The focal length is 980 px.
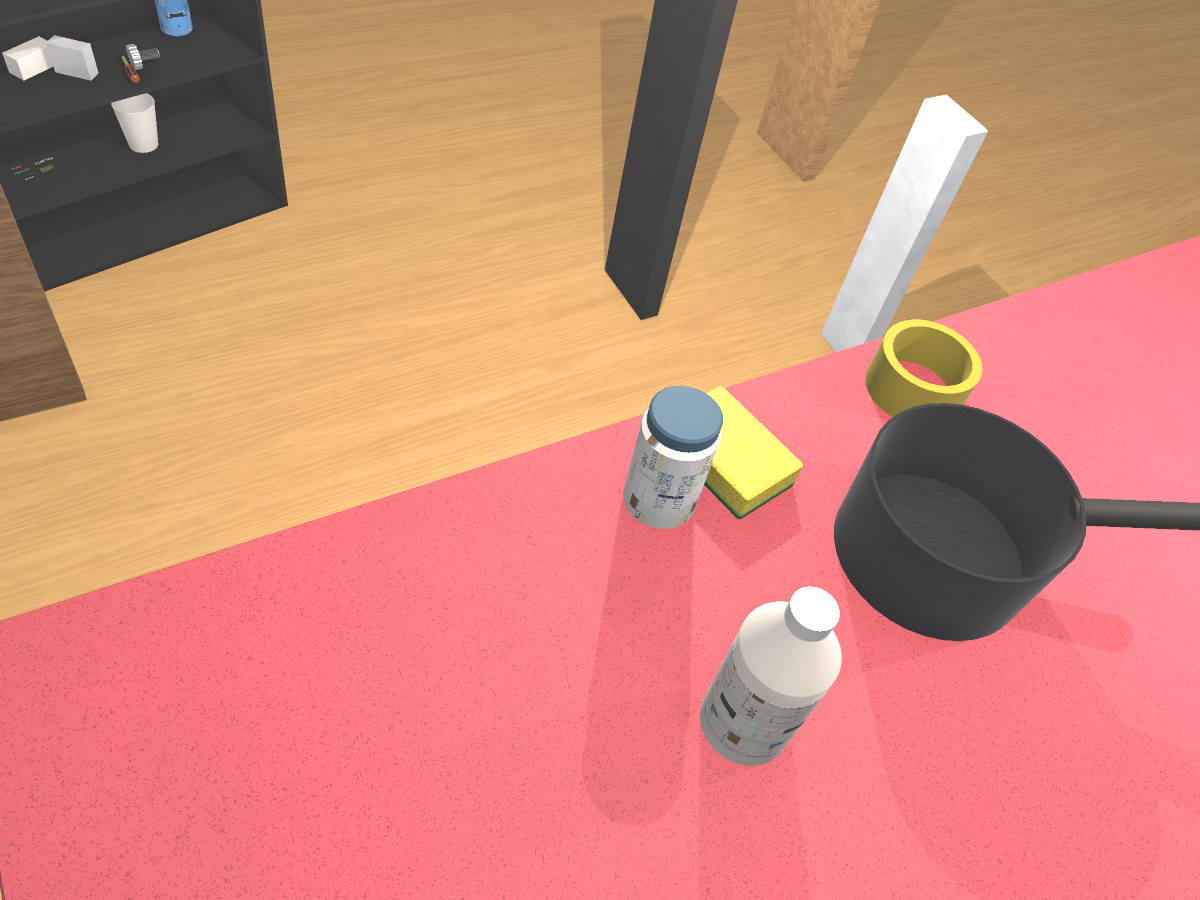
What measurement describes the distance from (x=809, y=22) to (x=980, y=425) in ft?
6.76

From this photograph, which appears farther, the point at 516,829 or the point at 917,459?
the point at 917,459

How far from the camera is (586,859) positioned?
636 millimetres

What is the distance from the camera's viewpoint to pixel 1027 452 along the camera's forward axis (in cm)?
80.6

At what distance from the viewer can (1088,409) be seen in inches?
38.04

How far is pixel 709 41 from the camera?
5.827 ft

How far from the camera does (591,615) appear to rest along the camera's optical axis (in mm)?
748

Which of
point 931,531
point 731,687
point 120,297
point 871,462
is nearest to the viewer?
point 731,687

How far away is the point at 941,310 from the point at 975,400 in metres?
1.65

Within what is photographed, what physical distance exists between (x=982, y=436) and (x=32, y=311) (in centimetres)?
163.7

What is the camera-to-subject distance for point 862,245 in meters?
2.15

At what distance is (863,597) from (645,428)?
0.23 meters

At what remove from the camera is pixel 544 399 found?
2.13 m

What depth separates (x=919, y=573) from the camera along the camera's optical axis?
72.8cm

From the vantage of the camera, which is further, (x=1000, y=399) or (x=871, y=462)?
(x=1000, y=399)

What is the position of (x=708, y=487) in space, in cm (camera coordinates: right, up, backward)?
(9.2, -3.2, -83.6)

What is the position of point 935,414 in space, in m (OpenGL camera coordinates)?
(0.278, 0.029, -0.813)

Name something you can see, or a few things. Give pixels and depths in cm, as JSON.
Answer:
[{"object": "pot", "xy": [969, 521], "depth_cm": 85.1}]
